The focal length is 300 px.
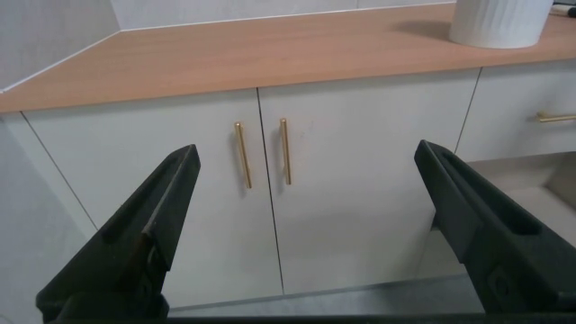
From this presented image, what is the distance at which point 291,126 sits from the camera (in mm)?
554

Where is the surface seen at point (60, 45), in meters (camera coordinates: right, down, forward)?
(-0.515, -0.276, 0.664)

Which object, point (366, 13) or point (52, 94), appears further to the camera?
point (366, 13)

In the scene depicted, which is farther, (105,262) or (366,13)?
(366,13)

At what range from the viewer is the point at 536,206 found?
30.51 inches

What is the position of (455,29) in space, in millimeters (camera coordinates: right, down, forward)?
(338, -274, 581)

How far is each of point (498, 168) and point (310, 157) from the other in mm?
515

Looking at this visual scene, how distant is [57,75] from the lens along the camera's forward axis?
0.57 metres

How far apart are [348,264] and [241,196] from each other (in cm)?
40.9

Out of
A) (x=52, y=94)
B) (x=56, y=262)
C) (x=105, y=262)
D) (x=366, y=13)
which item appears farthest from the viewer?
(x=366, y=13)

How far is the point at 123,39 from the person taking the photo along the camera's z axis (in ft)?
2.77

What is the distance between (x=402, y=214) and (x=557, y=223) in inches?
17.63

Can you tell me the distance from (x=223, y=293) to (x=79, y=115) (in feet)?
2.05

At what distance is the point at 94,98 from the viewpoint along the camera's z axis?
0.47 metres

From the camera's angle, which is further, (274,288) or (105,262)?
(274,288)

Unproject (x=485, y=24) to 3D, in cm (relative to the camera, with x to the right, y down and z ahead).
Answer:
(36.4, -25.9, 53.1)

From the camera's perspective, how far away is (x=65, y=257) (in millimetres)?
598

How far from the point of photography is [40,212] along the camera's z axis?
0.55 metres

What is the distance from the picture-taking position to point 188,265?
30.01 inches

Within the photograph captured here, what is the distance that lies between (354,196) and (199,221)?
362 millimetres

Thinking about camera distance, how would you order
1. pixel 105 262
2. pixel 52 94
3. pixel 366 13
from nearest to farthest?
pixel 105 262
pixel 52 94
pixel 366 13

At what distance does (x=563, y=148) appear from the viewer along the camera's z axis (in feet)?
2.25

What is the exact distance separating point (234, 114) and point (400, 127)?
325 mm
